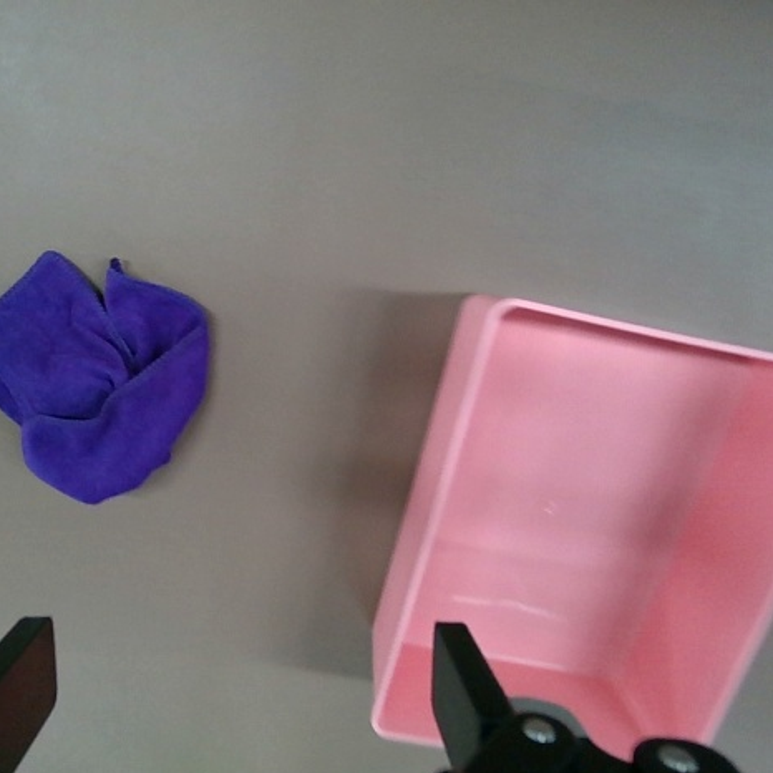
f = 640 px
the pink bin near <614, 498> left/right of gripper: right
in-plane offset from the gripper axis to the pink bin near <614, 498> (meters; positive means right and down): (0.272, 0.059)
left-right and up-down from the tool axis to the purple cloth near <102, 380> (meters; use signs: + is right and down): (-0.123, -0.039)
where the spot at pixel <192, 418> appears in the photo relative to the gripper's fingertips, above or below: above
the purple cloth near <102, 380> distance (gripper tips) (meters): 0.330
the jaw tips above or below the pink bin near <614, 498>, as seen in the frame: below
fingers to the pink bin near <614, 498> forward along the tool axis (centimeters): 34.0
